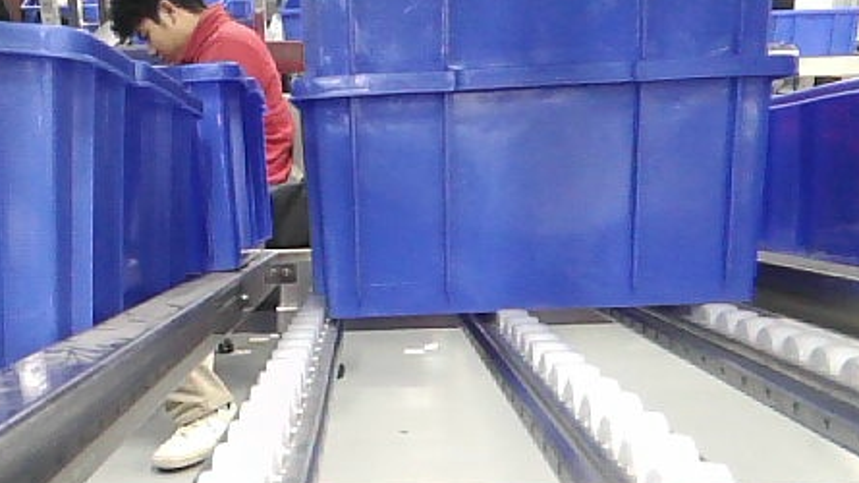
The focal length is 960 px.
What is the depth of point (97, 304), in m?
0.545
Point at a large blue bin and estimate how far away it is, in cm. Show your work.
Location: (234, 134)
Edge pixels: (210, 64), (249, 247)
Size in pixels = sqrt((249 - 210)^2 + (247 - 64)^2) = 187 px
Physical size ≈ 20.4 cm
Distance = focal length * physical size / size in pixels = 960 * 20.4 / 187 = 104.7 cm
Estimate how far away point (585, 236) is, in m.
0.721
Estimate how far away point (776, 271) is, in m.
0.788
